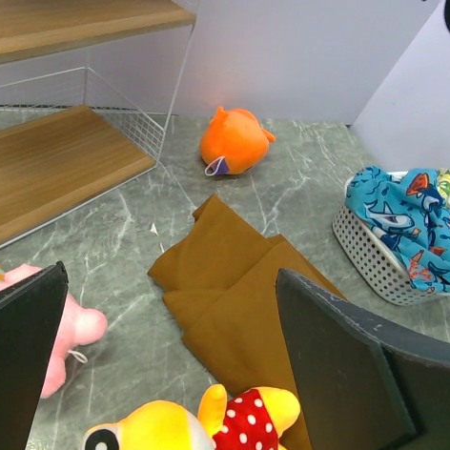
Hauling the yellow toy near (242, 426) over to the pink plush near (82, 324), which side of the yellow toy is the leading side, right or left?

left

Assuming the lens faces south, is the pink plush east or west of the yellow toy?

east

